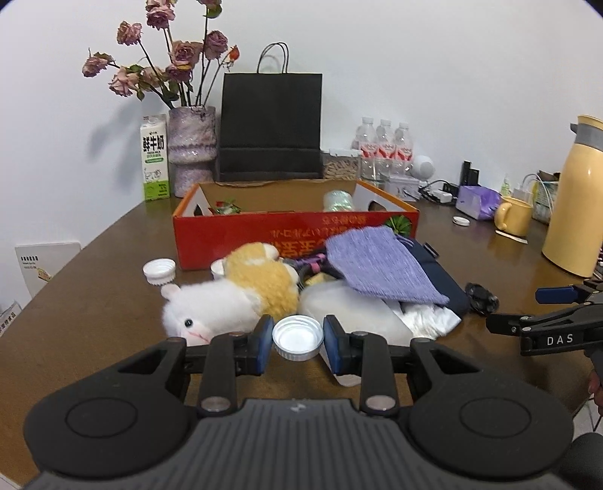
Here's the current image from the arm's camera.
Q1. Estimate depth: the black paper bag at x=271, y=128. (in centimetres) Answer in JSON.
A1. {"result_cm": 66.2}

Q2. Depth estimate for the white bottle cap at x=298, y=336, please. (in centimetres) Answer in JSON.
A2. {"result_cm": 13.3}

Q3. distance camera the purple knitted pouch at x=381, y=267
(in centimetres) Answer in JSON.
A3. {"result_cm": 29.3}

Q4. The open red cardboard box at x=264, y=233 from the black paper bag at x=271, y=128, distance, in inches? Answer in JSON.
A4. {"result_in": 17.1}

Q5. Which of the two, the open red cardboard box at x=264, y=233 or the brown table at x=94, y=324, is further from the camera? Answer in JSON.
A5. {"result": "open red cardboard box"}

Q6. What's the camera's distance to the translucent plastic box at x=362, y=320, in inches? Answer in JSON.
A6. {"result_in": 8.1}

